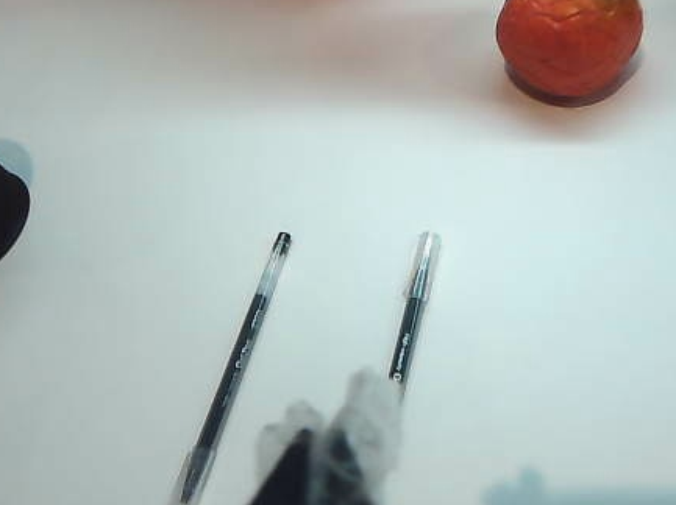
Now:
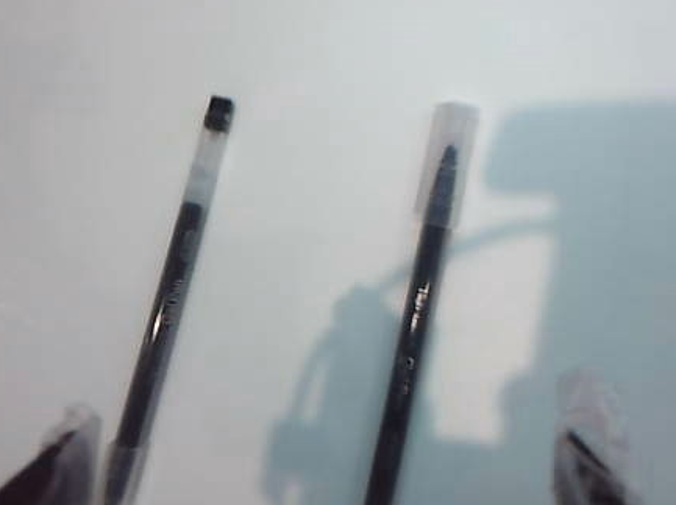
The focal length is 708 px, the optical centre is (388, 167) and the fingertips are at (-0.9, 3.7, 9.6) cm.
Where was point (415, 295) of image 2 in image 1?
[402, 337]
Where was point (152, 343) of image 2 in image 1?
[228, 380]
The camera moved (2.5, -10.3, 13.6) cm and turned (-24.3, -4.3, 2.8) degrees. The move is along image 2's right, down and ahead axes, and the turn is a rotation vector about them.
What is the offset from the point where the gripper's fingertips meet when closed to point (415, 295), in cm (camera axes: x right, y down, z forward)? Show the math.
Same point in image 1: (402, 337)
Lens distortion: small
With the camera's turn undone = (402, 337) rotated by (24.3, 4.3, -2.8) degrees = (457, 30)
Parallax in y = 30 - 295 = -265 px
Pixels from centre = 30 - 167 = -137 px
Depth = (focal length * move down - pixels from centre * move ahead) / parallax = (708 * (-10.3) - (-137) * 13.6) / (-265) = (-7292.4 - (-1863.2)) / (-265) = -5429.2 / (-265) = 20.5 cm
Right of the camera = (x - centre x) * depth / focal length = (415 - 388) * 20.5 / 708 = 0.8 cm
Down from the camera = (y - centre y) * depth / focal length = (295 - 167) * 20.5 / 708 = 3.7 cm
Offset = (right, down, depth) - fingertips = (0.8, 3.7, 20.5) - (-0.9, 3.7, 9.6) = (1.7, 0.0, 10.9) cm
Between the fingers? no
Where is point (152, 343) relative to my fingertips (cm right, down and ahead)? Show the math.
Same point in image 1: (228, 380)
Lens distortion: small
With the camera's turn undone = (228, 380) rotated by (24.3, 4.3, -2.8) degrees = (291, 78)
Parallax in y = 78 - 343 = -265 px
Pixels from centre = 78 - 167 = -89 px
Depth = (focal length * move down - pixels from centre * move ahead) / parallax = (708 * (-10.3) - (-89) * 13.6) / (-265) = (-7292.4 - (-1210.4)) / (-265) = -6082 / (-265) = 23.0 cm
Right of the camera = (x - centre x) * depth / focal length = (152 - 388) * 23.0 / 708 = -7.7 cm
Down from the camera = (y - centre y) * depth / focal length = (343 - 167) * 23.0 / 708 = 5.7 cm
Offset = (right, down, depth) - fingertips = (-7.7, 5.7, 23.0) - (-0.9, 3.7, 9.6) = (-6.8, 2.0, 13.4) cm
Between the fingers? no
